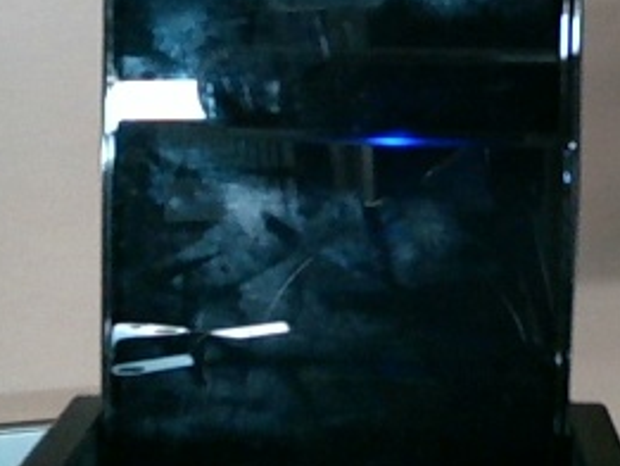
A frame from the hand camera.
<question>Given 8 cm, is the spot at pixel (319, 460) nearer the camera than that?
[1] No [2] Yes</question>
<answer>[1]</answer>
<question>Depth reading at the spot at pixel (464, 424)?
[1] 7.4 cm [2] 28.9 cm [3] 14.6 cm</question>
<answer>[3]</answer>
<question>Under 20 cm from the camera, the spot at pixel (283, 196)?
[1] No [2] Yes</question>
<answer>[2]</answer>
